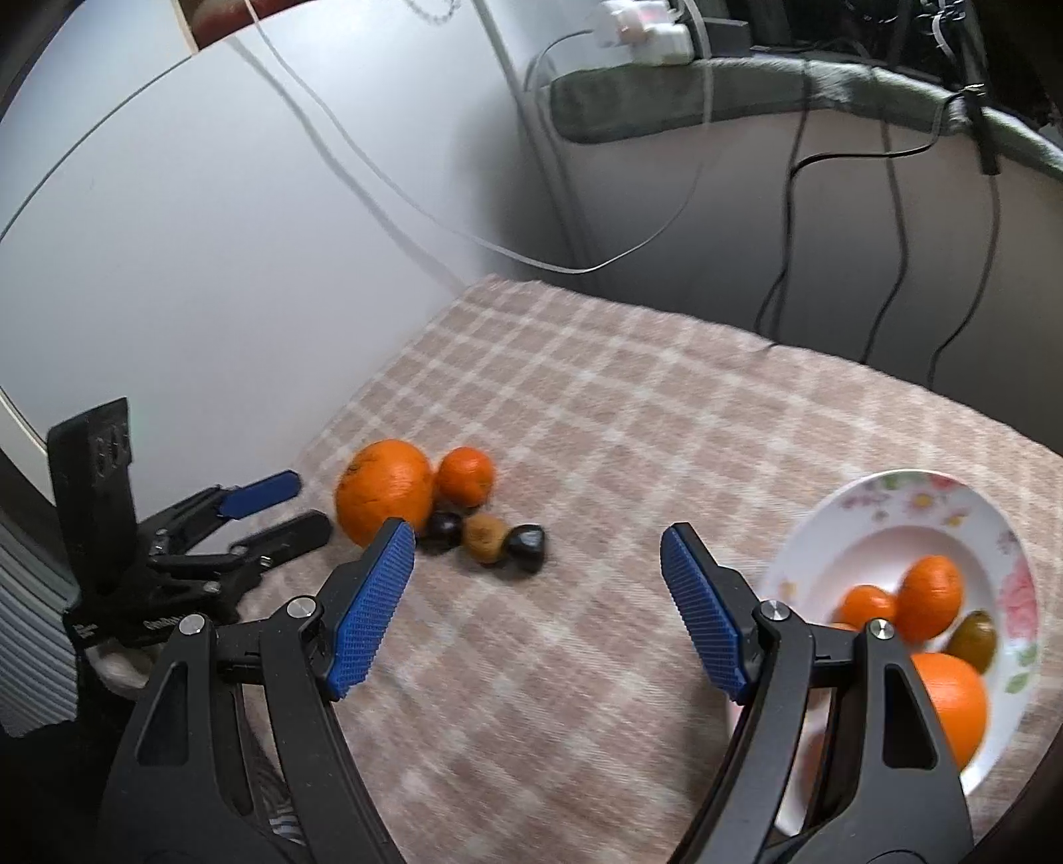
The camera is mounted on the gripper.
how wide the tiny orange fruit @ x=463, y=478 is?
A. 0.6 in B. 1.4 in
B
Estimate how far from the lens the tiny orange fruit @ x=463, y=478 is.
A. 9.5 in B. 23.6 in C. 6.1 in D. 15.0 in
A
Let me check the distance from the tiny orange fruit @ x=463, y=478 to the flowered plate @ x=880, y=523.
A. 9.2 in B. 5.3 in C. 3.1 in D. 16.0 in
A
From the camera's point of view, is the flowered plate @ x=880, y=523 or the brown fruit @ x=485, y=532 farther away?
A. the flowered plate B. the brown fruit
B
